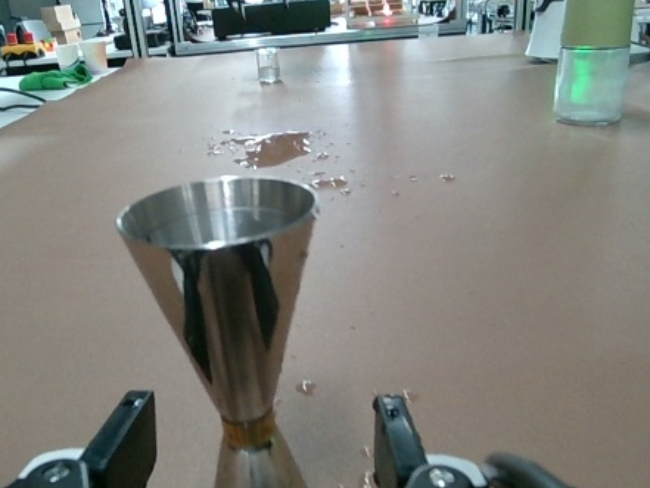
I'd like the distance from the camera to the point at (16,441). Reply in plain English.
The range from the camera to the point at (16,441) is 23.2 cm.

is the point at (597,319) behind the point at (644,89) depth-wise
No.

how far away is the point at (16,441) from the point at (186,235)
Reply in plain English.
In the real scene, the point at (186,235) and the point at (16,441) are separated by 15.1 cm, point to point.

